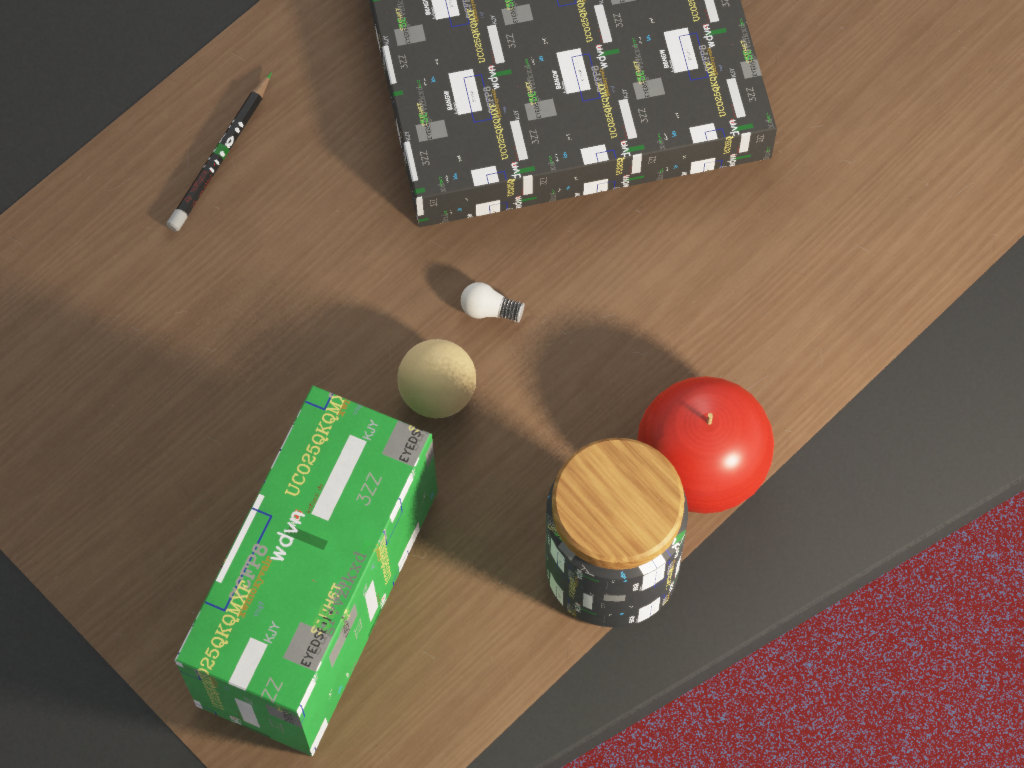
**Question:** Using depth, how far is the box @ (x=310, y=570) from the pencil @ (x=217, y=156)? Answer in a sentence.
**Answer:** The segment joining the box @ (x=310, y=570) and the pencil @ (x=217, y=156) has a length of 0.29 metres.

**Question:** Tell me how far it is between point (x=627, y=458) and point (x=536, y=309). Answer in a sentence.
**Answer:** The 3D distance between point (x=627, y=458) and point (x=536, y=309) comes to 0.18 metres.

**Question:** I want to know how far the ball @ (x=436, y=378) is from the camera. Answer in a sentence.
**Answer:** Along the camera's viewing axis, the ball @ (x=436, y=378) is 1.38 metres out.

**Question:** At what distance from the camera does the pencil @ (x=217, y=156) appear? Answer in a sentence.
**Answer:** The distance from the camera to the pencil @ (x=217, y=156) comes out to 1.47 metres.

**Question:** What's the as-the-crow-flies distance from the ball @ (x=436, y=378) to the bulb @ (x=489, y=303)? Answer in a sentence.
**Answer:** The straight-line distance between the ball @ (x=436, y=378) and the bulb @ (x=489, y=303) is 0.07 metres.

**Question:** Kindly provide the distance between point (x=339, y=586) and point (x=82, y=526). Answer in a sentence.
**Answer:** distance from point (x=339, y=586) to point (x=82, y=526) is roughly 0.18 metres

